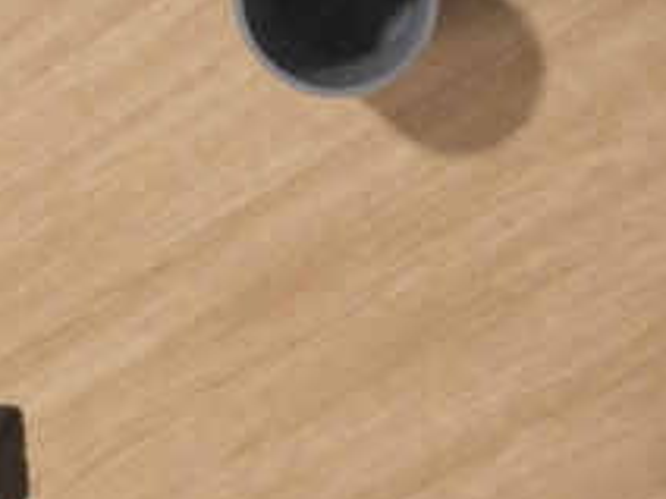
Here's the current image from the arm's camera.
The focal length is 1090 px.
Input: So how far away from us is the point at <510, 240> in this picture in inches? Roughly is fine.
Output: 18 inches.
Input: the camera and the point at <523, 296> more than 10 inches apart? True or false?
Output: True.
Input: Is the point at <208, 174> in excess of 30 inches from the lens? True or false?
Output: False.
